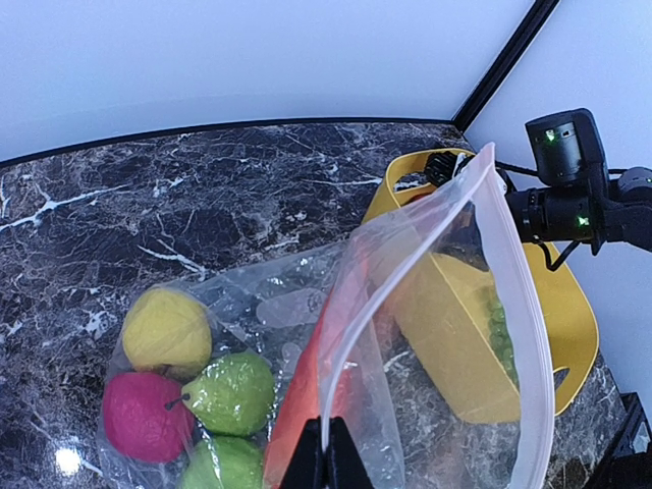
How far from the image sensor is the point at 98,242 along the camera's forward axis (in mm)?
323

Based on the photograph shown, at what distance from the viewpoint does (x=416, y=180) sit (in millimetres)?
535

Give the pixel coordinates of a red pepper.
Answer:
(306, 397)

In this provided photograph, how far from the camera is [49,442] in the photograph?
8.17 inches

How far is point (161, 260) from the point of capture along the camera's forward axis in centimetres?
33.8

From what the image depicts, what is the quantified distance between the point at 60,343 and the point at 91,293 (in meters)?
0.06

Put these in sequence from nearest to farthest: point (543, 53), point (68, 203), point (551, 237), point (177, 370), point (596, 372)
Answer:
1. point (177, 370)
2. point (551, 237)
3. point (68, 203)
4. point (596, 372)
5. point (543, 53)

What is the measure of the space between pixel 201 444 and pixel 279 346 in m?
0.12

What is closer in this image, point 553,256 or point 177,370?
point 177,370

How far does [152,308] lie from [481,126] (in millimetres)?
757

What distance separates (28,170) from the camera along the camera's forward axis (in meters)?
0.33

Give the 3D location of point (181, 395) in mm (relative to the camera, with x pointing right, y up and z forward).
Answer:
(-100, -110, 229)

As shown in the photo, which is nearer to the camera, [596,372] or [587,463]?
[587,463]

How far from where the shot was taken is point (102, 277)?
1.003 feet

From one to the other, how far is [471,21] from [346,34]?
0.25 metres

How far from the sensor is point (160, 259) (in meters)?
0.34

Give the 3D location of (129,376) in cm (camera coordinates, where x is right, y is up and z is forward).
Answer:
(-13.9, -9.7, 22.2)

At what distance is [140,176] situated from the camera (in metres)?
0.38
